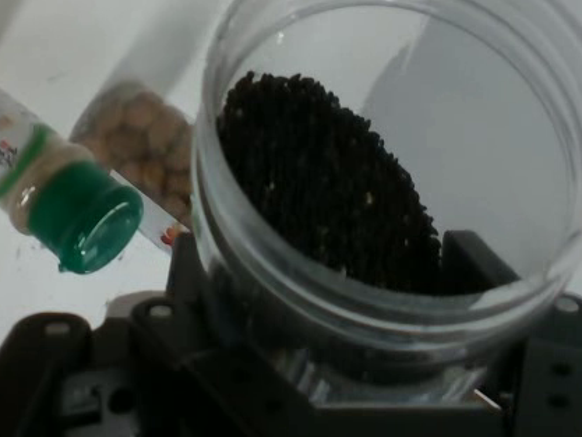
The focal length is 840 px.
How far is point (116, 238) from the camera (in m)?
0.298
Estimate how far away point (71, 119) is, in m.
0.424
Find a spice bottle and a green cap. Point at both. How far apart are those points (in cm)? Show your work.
Spice bottle: pixel (59, 197), depth ~ 28.8 cm
Green cap: pixel (87, 215), depth ~ 28.4 cm
Offset across the image ~ 1.2 cm
Depth offset = 28.8 - 28.4 = 0.4 cm
Straight-line distance = sqrt(offset across the image**2 + depth offset**2) = sqrt(1.2**2 + 0.4**2) = 1.3 cm
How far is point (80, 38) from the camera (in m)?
0.392
